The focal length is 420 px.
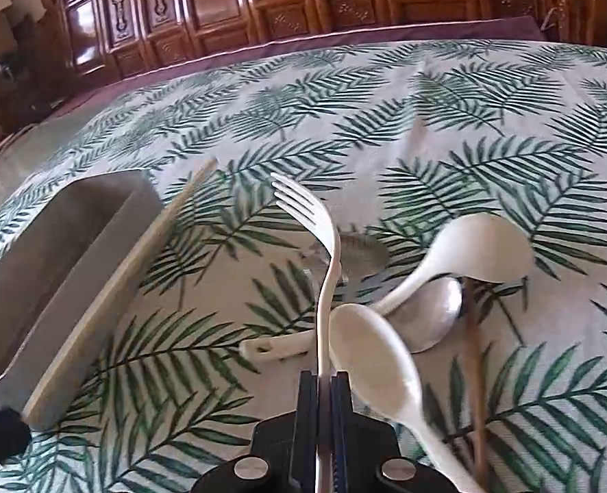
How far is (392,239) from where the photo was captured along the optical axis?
26.3cm

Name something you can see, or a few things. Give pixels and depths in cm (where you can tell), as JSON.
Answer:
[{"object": "metal spoon", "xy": [436, 313], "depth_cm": 19.9}, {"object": "white plastic fork", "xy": [326, 286]}, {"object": "brown chopstick", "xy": [473, 368], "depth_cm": 18.2}]

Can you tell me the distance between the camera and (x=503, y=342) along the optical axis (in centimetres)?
18.7

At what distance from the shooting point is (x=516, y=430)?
0.15m

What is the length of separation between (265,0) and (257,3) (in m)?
0.03

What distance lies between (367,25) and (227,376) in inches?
47.41

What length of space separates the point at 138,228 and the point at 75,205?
11.4 cm

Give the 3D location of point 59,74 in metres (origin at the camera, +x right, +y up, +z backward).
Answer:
(-1.176, 0.851, -1.669)

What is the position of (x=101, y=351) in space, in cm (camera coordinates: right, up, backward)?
(-13.6, -6.8, -25.3)

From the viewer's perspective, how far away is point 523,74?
41.5cm

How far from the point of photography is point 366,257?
0.836ft

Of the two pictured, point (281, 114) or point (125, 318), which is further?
point (281, 114)

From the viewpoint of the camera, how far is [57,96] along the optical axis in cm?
173.3

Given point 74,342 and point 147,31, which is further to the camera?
point 147,31

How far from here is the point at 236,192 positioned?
349 millimetres

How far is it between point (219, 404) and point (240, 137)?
0.31m

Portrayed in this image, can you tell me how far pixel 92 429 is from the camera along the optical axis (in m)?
0.21

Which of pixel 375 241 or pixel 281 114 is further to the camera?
pixel 281 114
